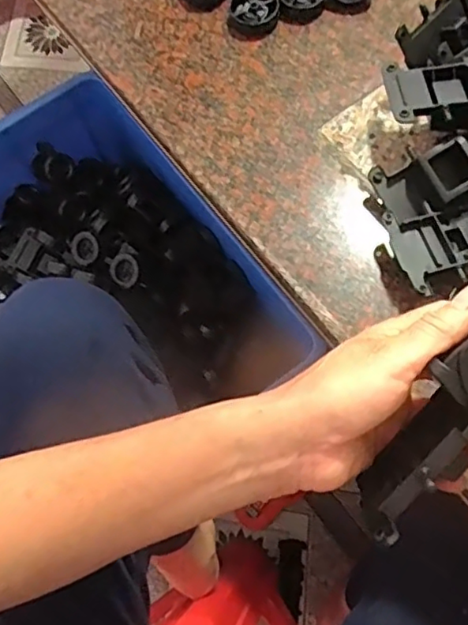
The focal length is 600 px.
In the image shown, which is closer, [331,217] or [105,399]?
[105,399]

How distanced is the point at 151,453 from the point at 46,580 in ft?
0.297

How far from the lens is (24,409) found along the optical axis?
0.362 m

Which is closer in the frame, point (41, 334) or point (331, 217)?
point (41, 334)

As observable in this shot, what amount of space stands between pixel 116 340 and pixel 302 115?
28.8 centimetres

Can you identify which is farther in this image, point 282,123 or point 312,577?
point 312,577

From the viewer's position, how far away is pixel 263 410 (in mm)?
289

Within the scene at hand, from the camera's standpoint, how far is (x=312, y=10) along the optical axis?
0.583 m

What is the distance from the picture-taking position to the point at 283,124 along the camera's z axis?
542mm

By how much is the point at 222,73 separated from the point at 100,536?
1.418 ft

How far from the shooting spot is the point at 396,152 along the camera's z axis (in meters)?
0.520

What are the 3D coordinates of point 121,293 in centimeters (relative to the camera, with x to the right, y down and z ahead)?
(-14.3, -2.5, 78.1)

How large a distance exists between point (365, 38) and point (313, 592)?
0.812 metres

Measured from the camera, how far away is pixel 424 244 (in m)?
0.460

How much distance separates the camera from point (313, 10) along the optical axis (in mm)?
584

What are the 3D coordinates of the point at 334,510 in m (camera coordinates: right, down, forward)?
(0.167, 0.329, 1.004)

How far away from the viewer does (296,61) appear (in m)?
0.566

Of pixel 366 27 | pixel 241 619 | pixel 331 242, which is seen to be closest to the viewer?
pixel 331 242

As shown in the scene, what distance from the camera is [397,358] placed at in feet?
0.943

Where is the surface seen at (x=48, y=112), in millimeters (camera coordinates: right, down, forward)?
(-298, -322, 982)

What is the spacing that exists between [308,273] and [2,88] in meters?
1.263

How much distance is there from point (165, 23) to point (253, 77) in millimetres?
115

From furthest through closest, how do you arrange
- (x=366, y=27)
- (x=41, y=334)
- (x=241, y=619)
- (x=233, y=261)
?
(x=233, y=261)
(x=241, y=619)
(x=366, y=27)
(x=41, y=334)
